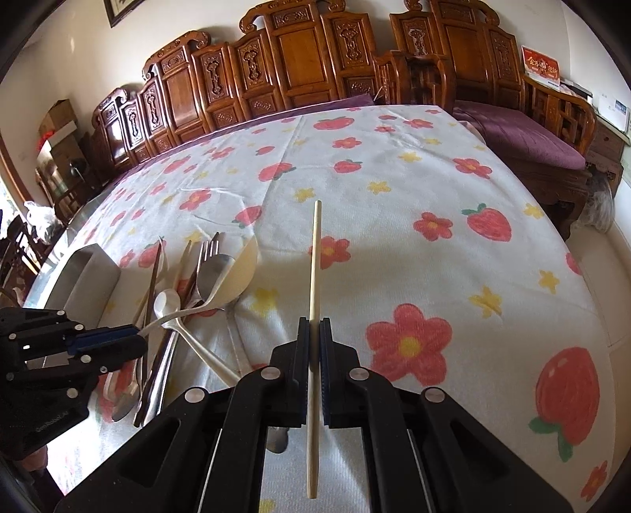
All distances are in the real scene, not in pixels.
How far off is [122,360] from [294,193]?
236 millimetres

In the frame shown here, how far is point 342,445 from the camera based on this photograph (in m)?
0.107

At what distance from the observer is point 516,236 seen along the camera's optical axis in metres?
0.166

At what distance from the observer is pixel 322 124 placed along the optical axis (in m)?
0.422

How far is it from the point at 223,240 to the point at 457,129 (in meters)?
0.419

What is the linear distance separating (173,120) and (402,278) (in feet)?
5.103

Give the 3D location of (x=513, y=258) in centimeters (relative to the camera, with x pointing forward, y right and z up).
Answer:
(15.4, 16.8, 0.7)

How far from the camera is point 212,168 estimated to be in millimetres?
393

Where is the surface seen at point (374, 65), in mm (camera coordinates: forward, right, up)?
(788, 269, 901)

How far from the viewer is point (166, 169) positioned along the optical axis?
49.7 centimetres

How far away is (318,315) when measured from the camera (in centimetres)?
12.8

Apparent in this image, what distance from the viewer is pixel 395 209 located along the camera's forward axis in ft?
0.716

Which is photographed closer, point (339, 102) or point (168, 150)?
point (339, 102)

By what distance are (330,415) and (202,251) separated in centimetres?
22.0

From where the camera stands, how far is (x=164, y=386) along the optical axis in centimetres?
14.6

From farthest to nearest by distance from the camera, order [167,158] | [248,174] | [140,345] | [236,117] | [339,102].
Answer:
[236,117], [339,102], [167,158], [248,174], [140,345]

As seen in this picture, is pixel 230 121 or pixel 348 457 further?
pixel 230 121

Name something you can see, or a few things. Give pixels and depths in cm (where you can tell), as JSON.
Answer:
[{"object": "flowery tablecloth", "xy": [394, 190], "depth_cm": 23.7}, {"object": "metal box", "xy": [89, 276]}, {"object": "pale chopstick", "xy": [314, 268]}]
